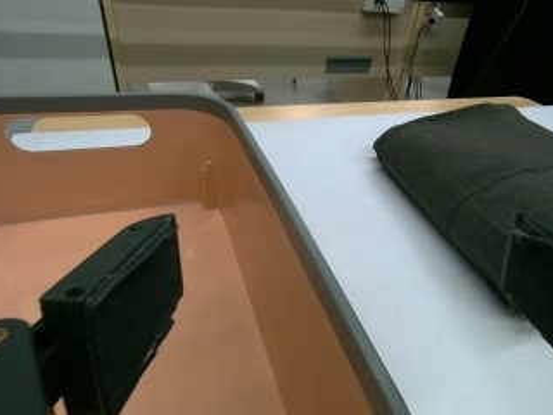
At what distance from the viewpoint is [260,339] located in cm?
20.8

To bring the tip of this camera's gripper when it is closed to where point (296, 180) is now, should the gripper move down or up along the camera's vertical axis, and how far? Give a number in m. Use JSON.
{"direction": "up", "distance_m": 0.031}

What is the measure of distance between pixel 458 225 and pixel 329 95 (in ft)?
7.17

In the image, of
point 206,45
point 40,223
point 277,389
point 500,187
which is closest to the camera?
point 277,389

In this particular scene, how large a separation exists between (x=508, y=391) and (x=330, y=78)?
153.4 cm

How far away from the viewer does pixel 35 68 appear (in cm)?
122.2

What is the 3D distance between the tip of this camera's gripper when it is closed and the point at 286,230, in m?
0.05

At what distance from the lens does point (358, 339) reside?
10.5 centimetres

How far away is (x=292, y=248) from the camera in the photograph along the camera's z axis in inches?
5.84

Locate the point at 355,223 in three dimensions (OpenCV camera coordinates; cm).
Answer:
(6.4, 1.3, 29.9)

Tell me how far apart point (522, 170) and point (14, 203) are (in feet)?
1.20

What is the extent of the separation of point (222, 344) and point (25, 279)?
130mm

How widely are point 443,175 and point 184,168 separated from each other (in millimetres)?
201

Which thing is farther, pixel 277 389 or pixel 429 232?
pixel 429 232

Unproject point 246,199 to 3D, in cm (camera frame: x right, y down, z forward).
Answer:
(-1.7, -0.5, 22.2)

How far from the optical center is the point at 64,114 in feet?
0.81

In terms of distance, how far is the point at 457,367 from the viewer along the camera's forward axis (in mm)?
200

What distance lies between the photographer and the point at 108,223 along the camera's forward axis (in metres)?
0.28

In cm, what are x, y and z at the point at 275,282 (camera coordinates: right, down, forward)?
(0.0, 3.6, 17.8)

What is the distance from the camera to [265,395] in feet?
0.60

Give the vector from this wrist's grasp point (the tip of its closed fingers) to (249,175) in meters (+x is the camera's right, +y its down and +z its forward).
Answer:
(-0.032, -0.024, 0.095)

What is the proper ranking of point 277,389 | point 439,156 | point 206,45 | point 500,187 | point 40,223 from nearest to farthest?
point 277,389, point 500,187, point 40,223, point 439,156, point 206,45

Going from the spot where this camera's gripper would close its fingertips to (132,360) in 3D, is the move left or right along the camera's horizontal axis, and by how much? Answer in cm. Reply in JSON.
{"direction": "left", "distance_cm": 4.6}

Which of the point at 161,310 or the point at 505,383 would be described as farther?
the point at 505,383

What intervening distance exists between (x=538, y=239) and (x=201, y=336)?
17.6cm

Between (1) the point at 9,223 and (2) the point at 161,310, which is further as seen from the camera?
(1) the point at 9,223

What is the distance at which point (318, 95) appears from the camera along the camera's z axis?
7.557 ft
